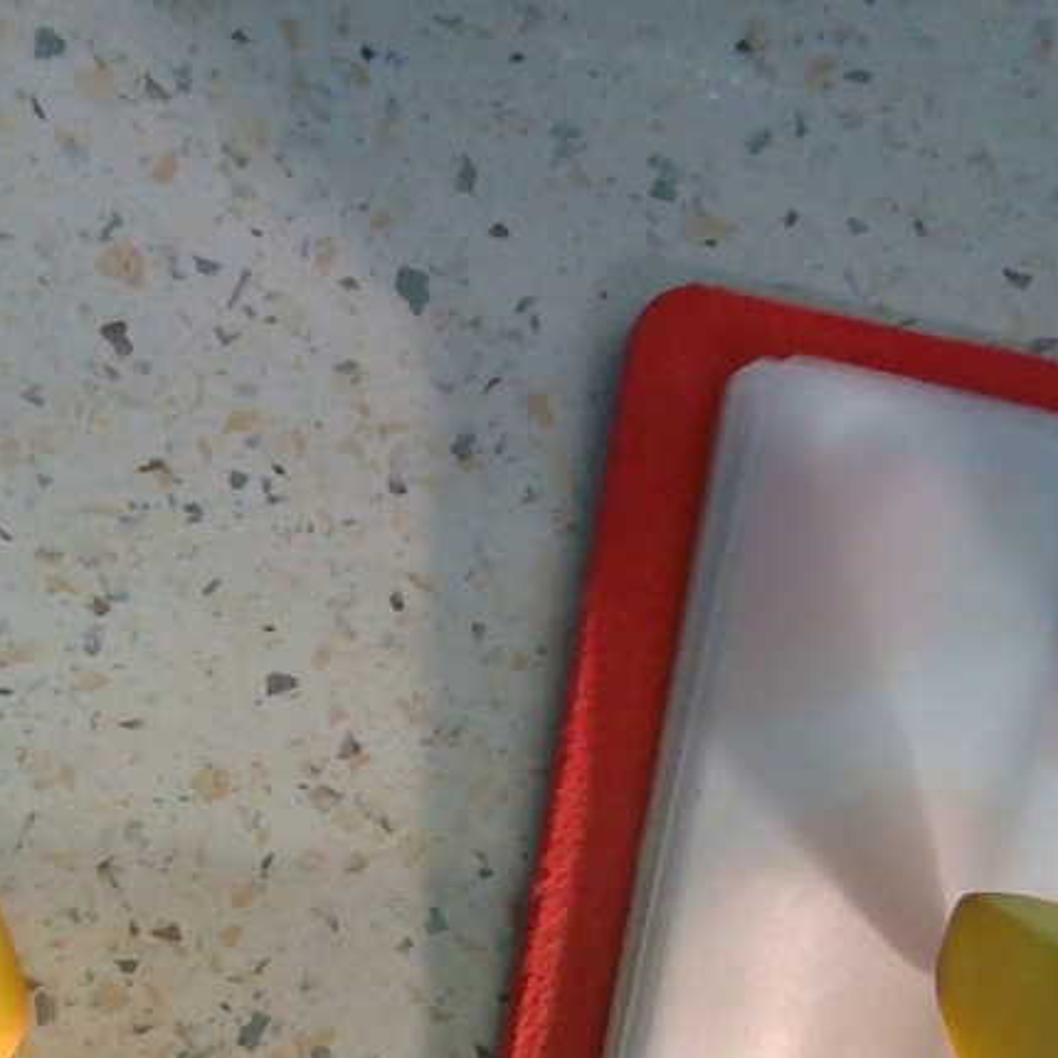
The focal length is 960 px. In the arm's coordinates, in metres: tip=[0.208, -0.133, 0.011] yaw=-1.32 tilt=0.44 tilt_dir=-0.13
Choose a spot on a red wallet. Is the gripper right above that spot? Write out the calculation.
Red wallet: at (610, 741)
Going straight down, the gripper lands at: (455, 926)
Error right in the image ≈ 0.016 m
Error up in the image ≈ 0.019 m
Image right, in the arm's axes = (cos(yaw), sin(yaw)) = (cos(-1.32), sin(-1.32)) = (0.248, -0.969)
Image up, in the arm's axes = (-sin(yaw), cos(yaw)) = (0.969, 0.248)
Move = error right · image right + error up · image up = 0.016 · (0.248, -0.969) + 0.019 · (0.969, 0.248) = (0.022, -0.011) m
Target = tip + move = (0.208, -0.133) + (0.022, -0.011) = (0.230, -0.144) m
Length of the move = √(0.022² + (-0.011)²) = 0.025 m
Lined up (within 0.02 m)? 0.025 ≥ 0.02, so no
